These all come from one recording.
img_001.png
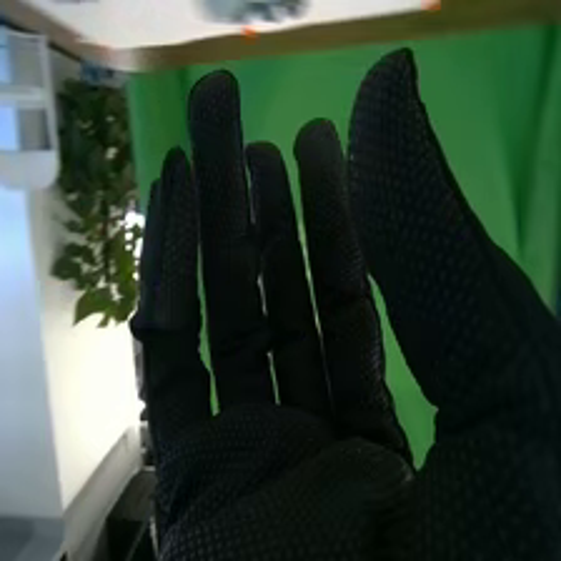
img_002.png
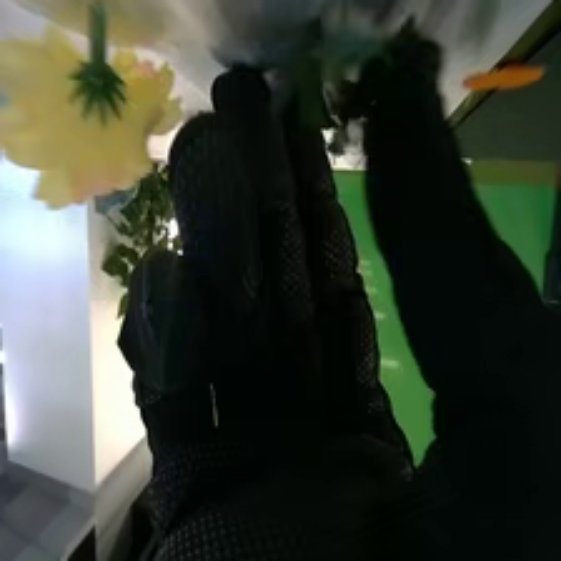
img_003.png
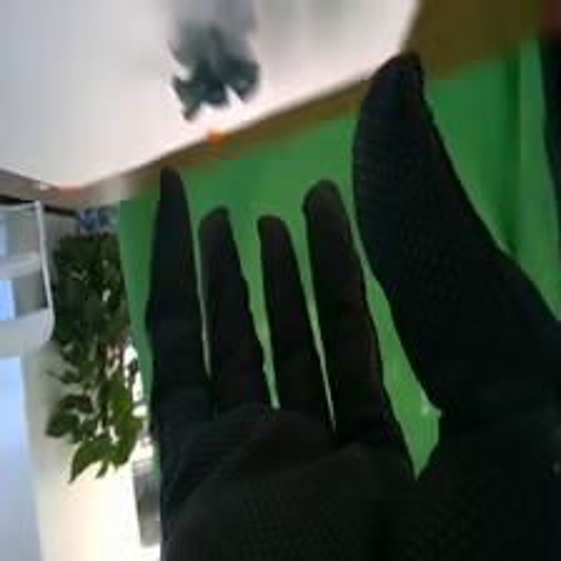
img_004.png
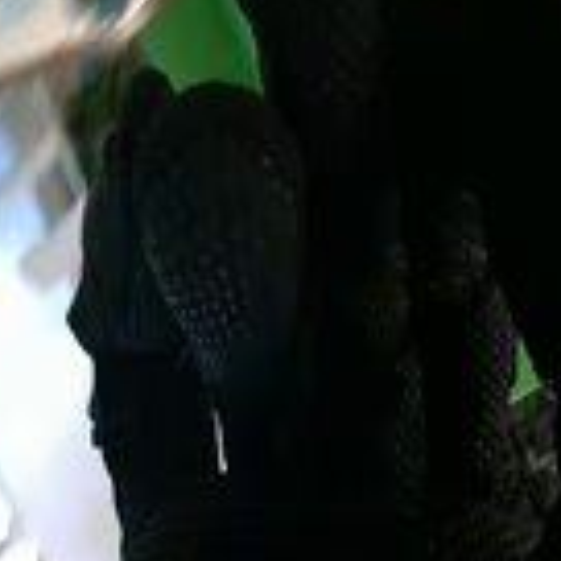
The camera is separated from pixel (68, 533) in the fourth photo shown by 11.8 feet.
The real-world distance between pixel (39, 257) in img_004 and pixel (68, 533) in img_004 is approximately 4.2 feet.
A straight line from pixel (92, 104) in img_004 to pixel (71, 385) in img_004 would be 3.5 feet long.
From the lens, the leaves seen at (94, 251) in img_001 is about 9.0 feet away.
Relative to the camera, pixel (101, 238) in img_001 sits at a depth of 9.1 feet.
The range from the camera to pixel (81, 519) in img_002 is 9.9 feet.
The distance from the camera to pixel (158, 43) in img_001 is 0.8 feet.
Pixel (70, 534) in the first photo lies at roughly 9.7 feet from the camera.
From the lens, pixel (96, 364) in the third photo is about 8.8 feet away.
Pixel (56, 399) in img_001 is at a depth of 9.0 feet.
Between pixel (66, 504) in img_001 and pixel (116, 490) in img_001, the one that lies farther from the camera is pixel (116, 490) in img_001.
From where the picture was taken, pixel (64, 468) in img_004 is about 11.4 feet away.
